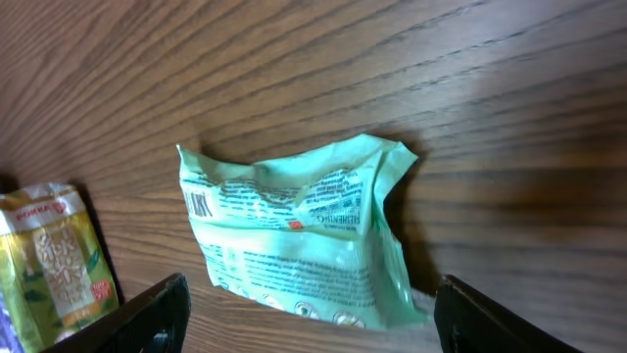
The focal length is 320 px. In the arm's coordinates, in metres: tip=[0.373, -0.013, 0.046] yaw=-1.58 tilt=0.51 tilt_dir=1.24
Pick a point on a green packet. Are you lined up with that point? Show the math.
Green packet: pixel (299, 243)
Spot straight below the gripper: (342, 255)
Error right in the image ~ -0.019 m
Error up in the image ~ 0.000 m
Image right, in the arm's axes = (cos(yaw), sin(yaw)) = (cos(-1.58), sin(-1.58)) = (-0.009, -1.000)
Image up, in the arm's axes = (-sin(yaw), cos(yaw)) = (1.000, -0.009)
Move = error right * image right + error up * image up = -0.019 * (-0.009, -1.000) + 0.000 * (1.000, -0.009) = (0.000, 0.019) m
Target = tip + move = (0.373, -0.013) + (0.000, 0.019) = (0.373, 0.006) m
Length of the move = sqrt(0.000**2 + 0.019**2) = 0.019 m
Lined up (within 0.02 m)? 0.019 < 0.02, so yes
